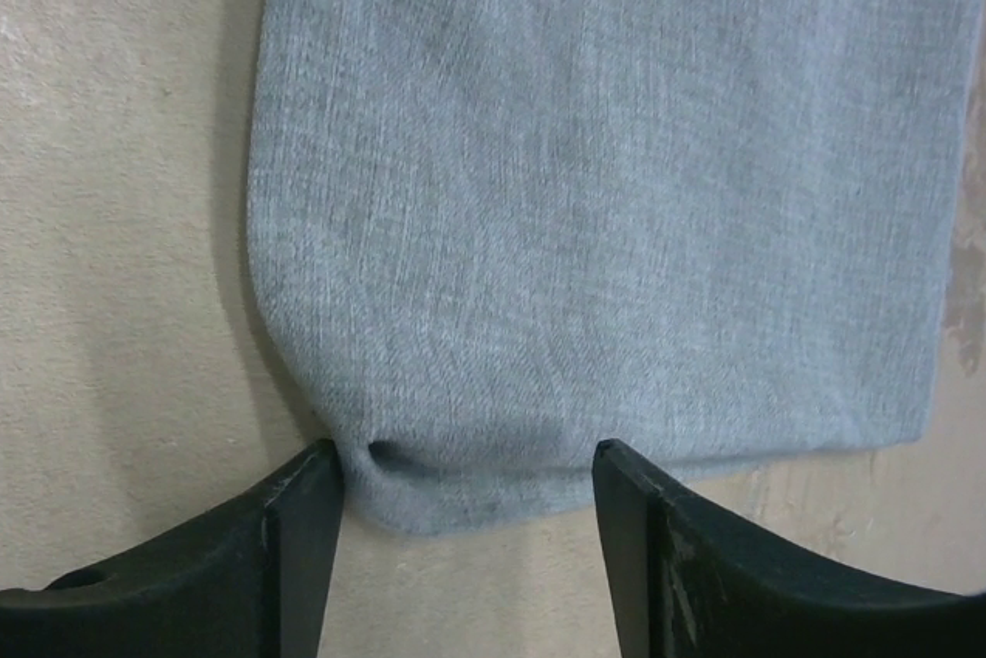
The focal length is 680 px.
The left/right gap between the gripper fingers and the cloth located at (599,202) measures 35 mm right.
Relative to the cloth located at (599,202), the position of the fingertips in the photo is lower.
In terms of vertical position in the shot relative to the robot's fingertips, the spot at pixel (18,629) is further down.
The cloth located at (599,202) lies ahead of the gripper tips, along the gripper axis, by 67 mm.
